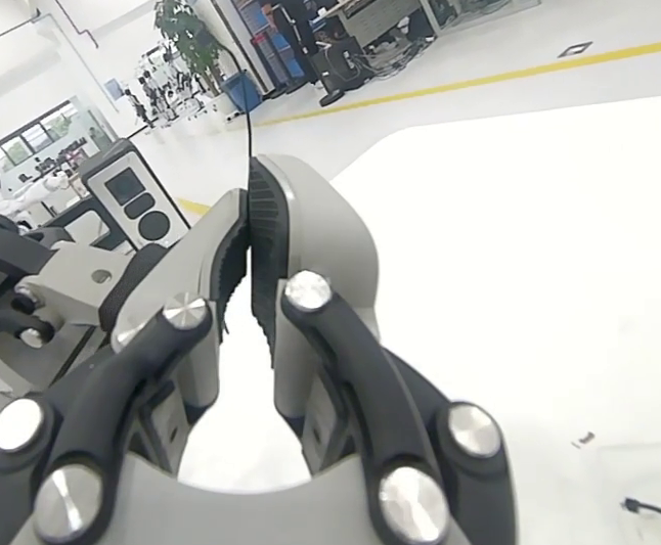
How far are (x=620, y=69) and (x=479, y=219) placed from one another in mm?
2145

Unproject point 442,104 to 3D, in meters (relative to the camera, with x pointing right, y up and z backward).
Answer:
(0.659, 1.031, -2.764)

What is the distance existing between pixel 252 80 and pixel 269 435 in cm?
492.1

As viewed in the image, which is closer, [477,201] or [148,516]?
[148,516]

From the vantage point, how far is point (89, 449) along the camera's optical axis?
2.55 inches

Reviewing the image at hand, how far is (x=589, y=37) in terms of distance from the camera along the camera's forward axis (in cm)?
249.6

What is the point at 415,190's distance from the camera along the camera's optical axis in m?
0.584

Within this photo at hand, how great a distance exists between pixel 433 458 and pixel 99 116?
7182 millimetres

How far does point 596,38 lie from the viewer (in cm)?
246.4

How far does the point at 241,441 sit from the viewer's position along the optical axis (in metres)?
0.397

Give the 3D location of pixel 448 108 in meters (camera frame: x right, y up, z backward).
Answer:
(0.672, 0.973, -2.681)

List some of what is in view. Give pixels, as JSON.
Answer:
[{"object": "thin black zip tie", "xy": [251, 139]}]

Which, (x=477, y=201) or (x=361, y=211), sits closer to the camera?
(x=477, y=201)

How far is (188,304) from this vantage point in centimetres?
8.6

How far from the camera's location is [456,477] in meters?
0.074

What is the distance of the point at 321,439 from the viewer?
0.298ft

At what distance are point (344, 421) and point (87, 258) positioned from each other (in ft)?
0.351

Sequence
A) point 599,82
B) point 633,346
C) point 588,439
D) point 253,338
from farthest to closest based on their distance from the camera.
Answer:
1. point 599,82
2. point 253,338
3. point 633,346
4. point 588,439
